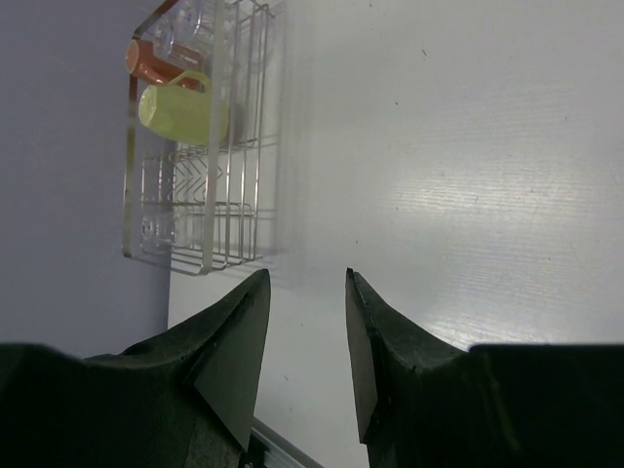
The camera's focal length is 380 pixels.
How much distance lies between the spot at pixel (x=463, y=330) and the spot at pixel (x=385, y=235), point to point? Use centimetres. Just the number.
12.3
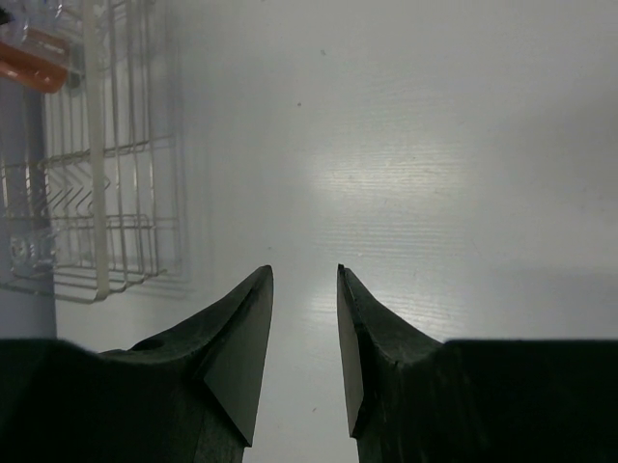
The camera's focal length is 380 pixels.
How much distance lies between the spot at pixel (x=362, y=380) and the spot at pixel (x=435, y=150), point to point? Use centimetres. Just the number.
28.6
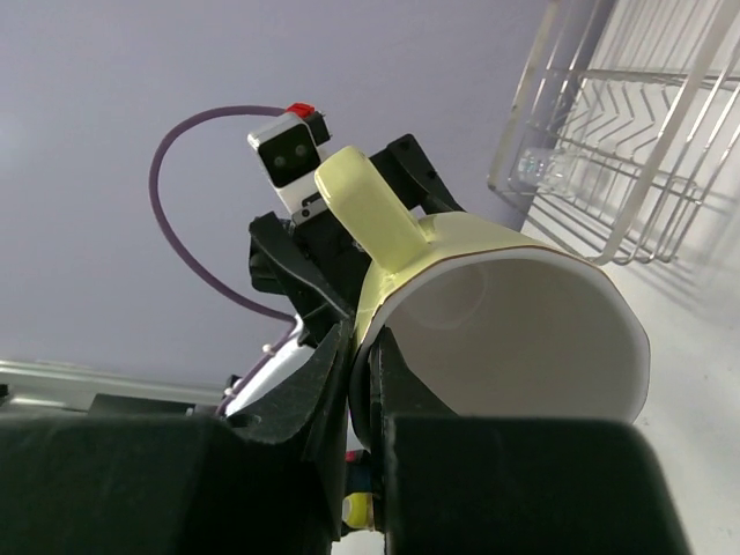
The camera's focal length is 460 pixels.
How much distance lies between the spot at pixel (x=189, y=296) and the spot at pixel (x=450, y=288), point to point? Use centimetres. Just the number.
70.9
